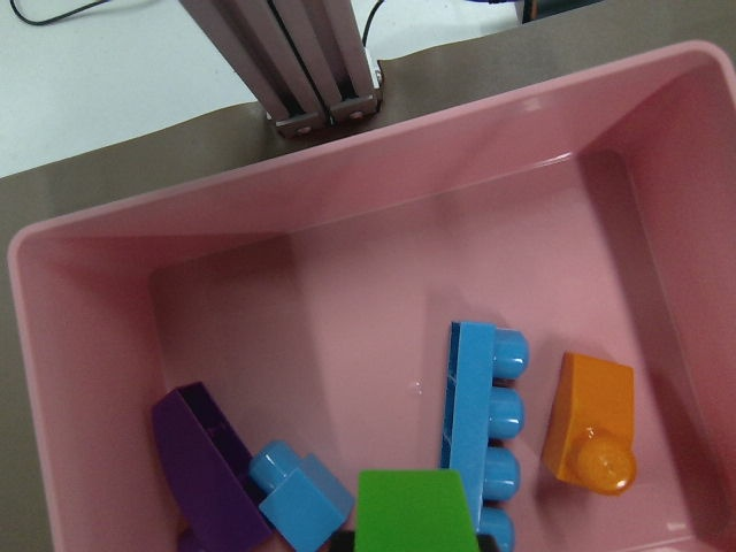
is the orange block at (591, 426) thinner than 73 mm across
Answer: Yes.
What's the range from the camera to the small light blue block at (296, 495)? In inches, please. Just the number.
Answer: 11.1
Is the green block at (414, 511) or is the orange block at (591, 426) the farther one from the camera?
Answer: orange block
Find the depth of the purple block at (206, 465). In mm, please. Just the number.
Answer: 290
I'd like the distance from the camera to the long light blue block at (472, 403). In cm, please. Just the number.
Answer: 27.6
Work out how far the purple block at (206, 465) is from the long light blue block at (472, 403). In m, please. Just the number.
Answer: 0.148
